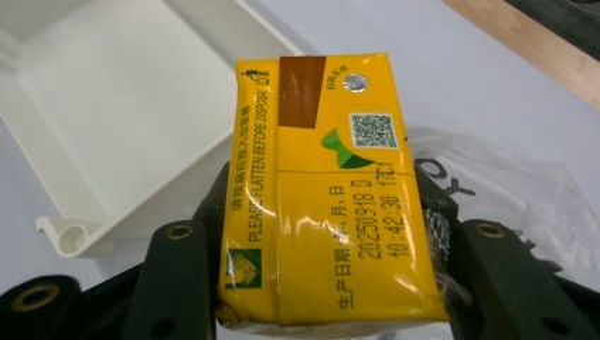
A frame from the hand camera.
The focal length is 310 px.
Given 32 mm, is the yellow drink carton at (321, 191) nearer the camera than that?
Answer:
no
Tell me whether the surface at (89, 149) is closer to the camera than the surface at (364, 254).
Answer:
no
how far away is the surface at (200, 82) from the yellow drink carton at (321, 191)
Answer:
around 268 mm
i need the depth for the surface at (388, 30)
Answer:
around 315 mm
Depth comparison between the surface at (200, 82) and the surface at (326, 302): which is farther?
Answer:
the surface at (200, 82)
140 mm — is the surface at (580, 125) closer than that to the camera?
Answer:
no
